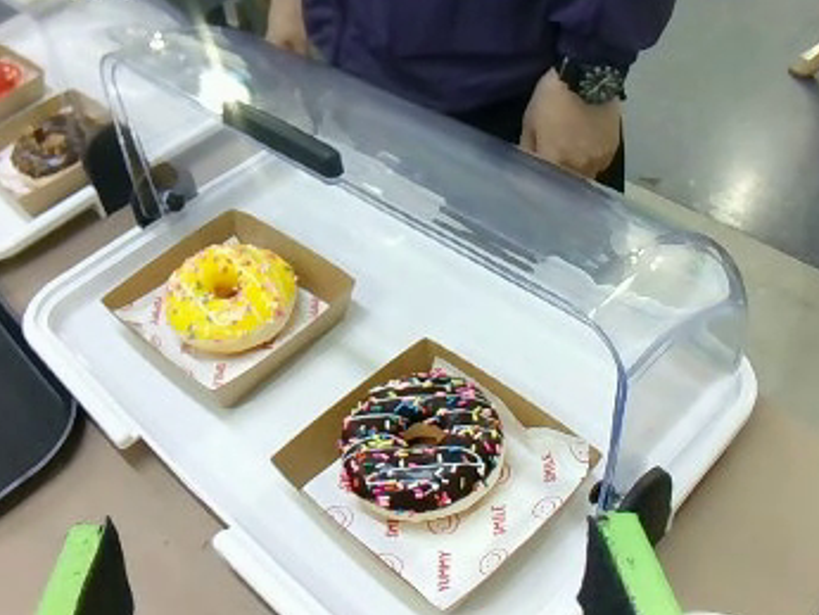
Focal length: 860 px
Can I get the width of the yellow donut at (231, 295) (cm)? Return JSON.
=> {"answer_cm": 9.5}
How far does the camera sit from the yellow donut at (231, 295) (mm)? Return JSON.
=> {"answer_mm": 604}
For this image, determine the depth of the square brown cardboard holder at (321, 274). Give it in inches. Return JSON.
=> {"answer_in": 23.8}
